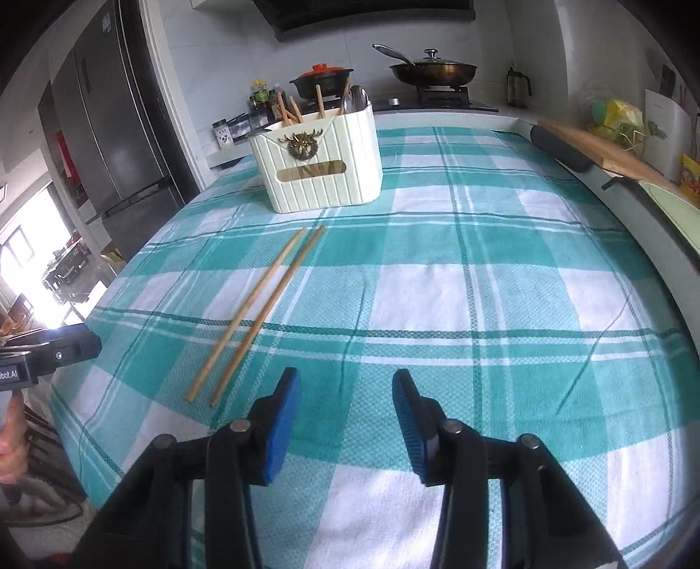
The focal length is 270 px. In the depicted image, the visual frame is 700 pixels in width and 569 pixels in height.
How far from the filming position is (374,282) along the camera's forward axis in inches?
9.26

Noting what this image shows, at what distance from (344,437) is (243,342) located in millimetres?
114

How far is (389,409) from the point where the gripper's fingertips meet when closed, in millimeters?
46

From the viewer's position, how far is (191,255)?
356mm

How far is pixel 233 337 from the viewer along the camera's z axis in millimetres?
219

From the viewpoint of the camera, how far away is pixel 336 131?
272mm

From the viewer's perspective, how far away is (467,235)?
0.259 m

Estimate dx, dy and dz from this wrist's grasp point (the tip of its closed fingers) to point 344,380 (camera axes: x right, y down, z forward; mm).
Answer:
(-2, 15, 46)

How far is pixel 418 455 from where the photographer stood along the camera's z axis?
0.071 metres

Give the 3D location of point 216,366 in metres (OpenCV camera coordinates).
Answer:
(-0.107, 0.053, 0.201)

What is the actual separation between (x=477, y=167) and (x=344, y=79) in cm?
74.9

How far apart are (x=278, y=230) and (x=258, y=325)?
0.166 metres

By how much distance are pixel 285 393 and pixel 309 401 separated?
8.2 centimetres

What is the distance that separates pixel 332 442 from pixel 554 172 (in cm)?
55.7

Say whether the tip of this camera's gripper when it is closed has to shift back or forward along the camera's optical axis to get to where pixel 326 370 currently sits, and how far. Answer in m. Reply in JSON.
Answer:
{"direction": "forward", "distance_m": 0.054}

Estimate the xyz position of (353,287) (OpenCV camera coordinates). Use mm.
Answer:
(7, -13, 237)

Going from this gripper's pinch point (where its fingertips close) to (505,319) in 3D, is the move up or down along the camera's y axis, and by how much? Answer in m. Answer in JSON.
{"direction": "up", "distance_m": 0.024}

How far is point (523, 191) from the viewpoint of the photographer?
12.12 inches

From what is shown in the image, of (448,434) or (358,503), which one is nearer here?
(448,434)

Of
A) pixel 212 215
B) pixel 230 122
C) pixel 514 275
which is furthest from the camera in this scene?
pixel 230 122

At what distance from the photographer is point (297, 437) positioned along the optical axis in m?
0.151

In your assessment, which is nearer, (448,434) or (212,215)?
(448,434)

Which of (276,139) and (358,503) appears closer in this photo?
(358,503)

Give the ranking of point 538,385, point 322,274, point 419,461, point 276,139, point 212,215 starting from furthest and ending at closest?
point 212,215, point 276,139, point 322,274, point 538,385, point 419,461

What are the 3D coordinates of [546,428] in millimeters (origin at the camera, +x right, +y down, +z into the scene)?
(123, 77, 117)

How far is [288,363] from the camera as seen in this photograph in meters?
0.193

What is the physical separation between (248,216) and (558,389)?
448 mm
